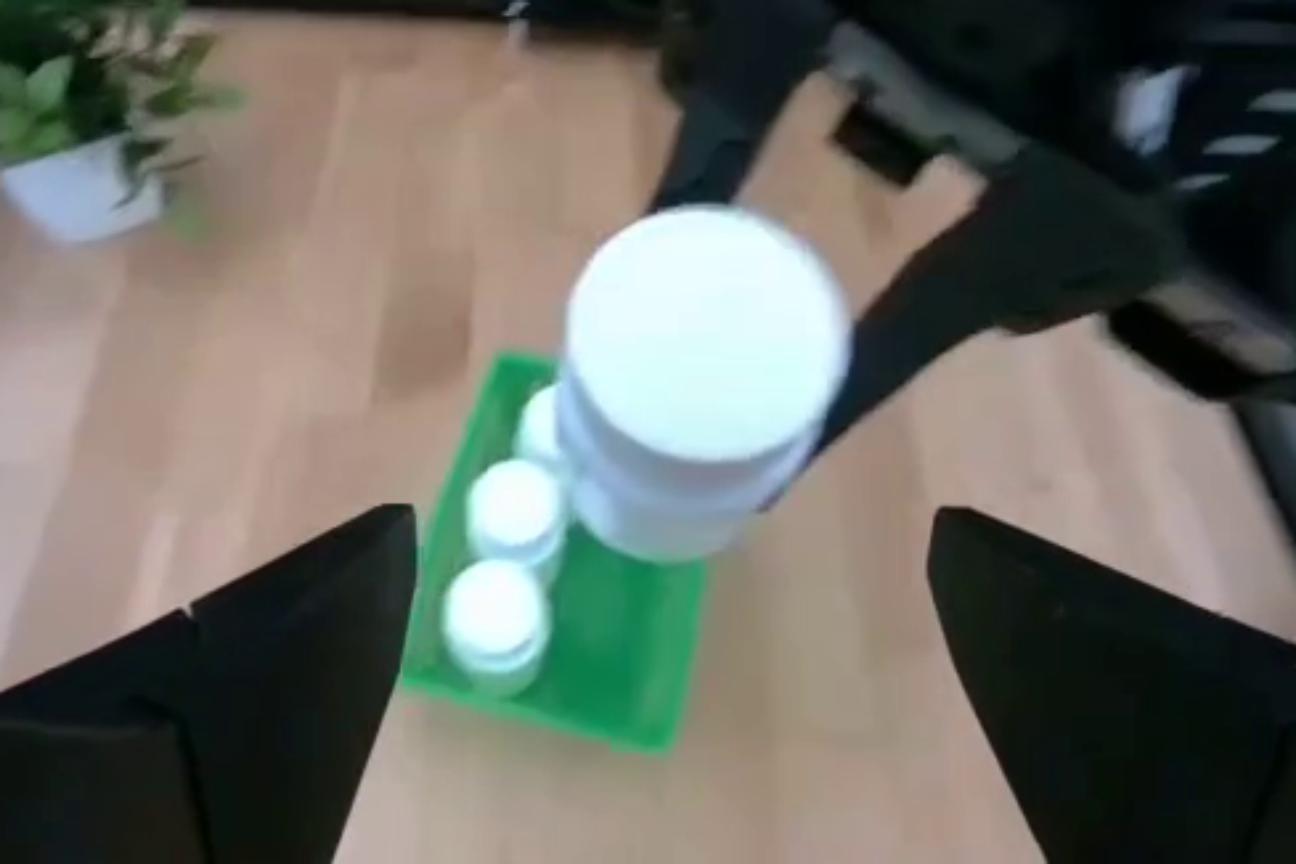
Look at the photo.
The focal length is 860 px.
Query: Ignore everything else; how wide is the white pill bottle at (708, 324)?
Result: Around 1.4 in.
Query: Depth of the white pot at (67, 186) from the viewer?
Result: Around 17.2 in.
Query: What's the camera's distance to the white pill bottle at (708, 324)?
Result: Around 4.3 in.
